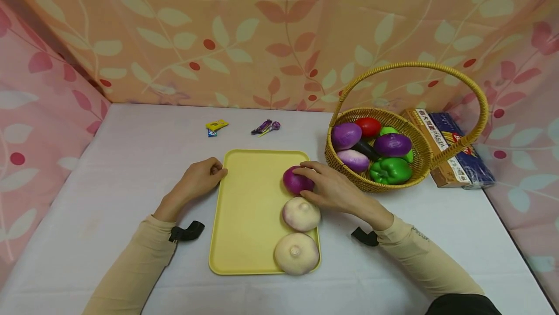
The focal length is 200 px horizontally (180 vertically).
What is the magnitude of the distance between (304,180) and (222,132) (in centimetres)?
27.8

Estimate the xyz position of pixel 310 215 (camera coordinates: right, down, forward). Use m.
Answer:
(0.059, 0.126, 0.401)

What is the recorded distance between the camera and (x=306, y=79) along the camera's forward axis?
0.521m

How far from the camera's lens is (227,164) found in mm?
499

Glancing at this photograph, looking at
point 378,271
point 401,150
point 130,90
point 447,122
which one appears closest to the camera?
point 378,271

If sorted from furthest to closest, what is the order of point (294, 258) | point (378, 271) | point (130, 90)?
1. point (130, 90)
2. point (378, 271)
3. point (294, 258)

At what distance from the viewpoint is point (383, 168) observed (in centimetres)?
47.4

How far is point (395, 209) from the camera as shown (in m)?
0.498

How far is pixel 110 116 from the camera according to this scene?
1.805 feet

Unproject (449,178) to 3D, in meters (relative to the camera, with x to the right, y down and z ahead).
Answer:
(0.427, 0.059, 0.515)

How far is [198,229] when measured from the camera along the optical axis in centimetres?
40.5

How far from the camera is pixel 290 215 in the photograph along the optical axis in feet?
1.321

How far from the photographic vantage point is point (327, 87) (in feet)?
1.819

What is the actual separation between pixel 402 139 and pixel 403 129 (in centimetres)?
9.5

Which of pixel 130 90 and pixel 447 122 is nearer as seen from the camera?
pixel 130 90

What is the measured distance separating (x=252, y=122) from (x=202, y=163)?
21.2 cm

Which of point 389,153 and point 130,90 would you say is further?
point 130,90

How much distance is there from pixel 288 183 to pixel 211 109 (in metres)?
0.351

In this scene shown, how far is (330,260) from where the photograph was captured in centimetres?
41.2

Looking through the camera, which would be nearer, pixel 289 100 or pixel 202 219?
pixel 202 219

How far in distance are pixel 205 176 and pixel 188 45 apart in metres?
0.311

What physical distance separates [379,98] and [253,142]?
1.270ft

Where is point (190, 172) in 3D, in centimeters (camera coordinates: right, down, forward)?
(-18.7, 3.4, 42.3)
